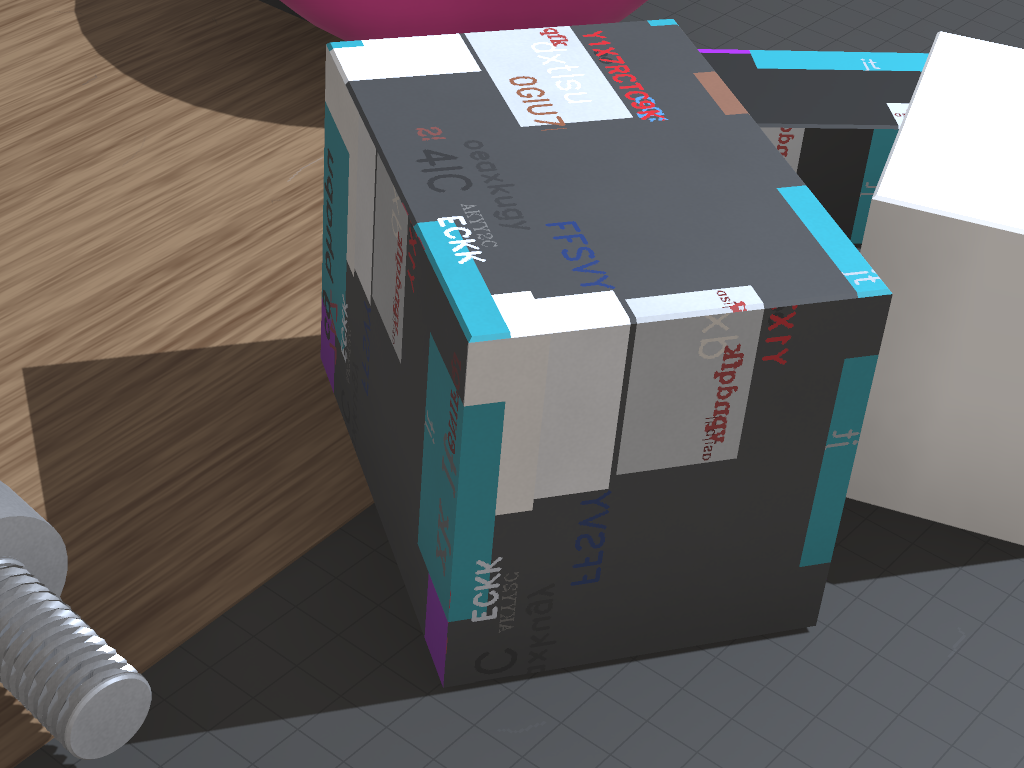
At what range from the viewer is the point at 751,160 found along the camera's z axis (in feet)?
1.33

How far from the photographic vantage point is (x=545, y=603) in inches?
15.49

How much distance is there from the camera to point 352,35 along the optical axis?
597 mm

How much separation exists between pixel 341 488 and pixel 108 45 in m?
0.23

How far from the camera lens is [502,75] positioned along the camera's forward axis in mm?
430

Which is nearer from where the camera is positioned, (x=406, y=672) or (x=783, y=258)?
(x=783, y=258)

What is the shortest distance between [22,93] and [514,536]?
0.939 feet

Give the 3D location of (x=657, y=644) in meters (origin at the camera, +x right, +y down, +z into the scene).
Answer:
(0.031, 0.056, 0.411)

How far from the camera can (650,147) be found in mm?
408

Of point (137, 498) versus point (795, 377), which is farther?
point (137, 498)

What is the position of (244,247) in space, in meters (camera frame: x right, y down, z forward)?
(-0.074, -0.038, 0.530)

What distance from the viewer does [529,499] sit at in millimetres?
375

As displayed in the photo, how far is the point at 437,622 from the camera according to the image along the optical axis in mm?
398

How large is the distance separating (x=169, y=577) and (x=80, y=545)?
0.02 meters

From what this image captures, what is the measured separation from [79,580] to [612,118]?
15.4cm

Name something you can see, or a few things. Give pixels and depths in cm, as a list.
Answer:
- bolt (59, 644): 36.6 cm

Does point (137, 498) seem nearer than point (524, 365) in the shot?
No

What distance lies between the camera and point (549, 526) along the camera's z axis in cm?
38.1
